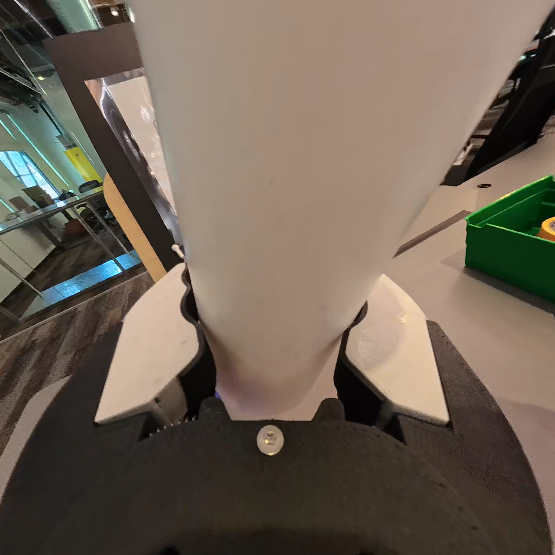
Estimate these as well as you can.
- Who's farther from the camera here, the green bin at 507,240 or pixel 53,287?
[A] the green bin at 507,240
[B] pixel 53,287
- B
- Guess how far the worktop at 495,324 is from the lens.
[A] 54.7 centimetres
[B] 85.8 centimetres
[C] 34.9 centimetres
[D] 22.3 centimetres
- C
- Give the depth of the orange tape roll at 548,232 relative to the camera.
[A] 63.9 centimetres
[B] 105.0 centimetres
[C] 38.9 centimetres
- C
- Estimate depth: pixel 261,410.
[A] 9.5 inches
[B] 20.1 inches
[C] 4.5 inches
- C
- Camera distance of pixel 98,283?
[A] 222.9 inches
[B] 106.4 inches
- B
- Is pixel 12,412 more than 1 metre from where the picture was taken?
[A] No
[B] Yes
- B
